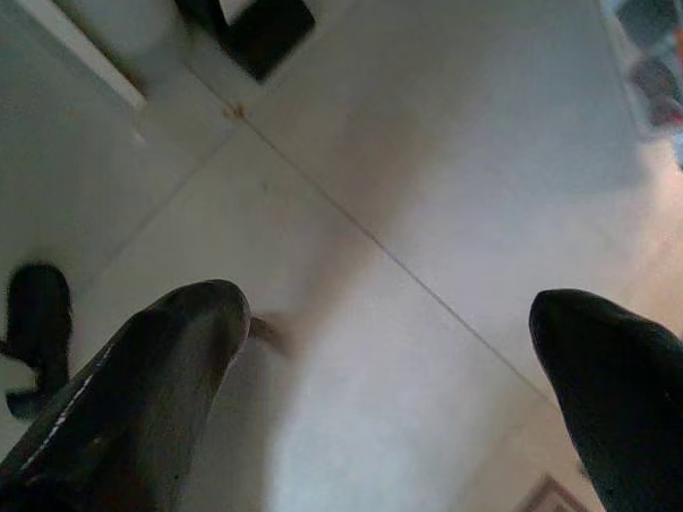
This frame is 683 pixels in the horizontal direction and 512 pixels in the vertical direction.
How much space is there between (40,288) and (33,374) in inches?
4.74

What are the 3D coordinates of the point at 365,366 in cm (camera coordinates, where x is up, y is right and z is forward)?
(-15.4, 3.3, 63.3)

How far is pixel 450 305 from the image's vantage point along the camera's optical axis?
0.644m

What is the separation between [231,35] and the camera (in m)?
0.584

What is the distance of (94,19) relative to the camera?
44.5 centimetres

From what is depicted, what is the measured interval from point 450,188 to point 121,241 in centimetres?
45.0

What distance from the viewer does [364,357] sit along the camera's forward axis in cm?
63.2

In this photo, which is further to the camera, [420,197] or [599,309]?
[420,197]

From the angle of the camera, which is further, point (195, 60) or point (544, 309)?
point (195, 60)

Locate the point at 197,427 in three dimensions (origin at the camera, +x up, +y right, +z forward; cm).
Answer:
(-3.0, -2.5, 8.0)

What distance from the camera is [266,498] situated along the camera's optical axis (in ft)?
2.081

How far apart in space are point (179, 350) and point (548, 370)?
0.074 m

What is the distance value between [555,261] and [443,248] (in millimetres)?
175

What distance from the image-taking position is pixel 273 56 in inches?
23.74

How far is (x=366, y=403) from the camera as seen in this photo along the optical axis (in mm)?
637

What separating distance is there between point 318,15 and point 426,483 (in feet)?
2.204

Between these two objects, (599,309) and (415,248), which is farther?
(415,248)

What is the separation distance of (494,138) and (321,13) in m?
0.298

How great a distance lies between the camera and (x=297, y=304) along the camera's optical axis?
2.032 feet

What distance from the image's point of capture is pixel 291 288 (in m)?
0.618

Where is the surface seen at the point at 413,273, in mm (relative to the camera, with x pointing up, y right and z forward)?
(-25, 101, 636)
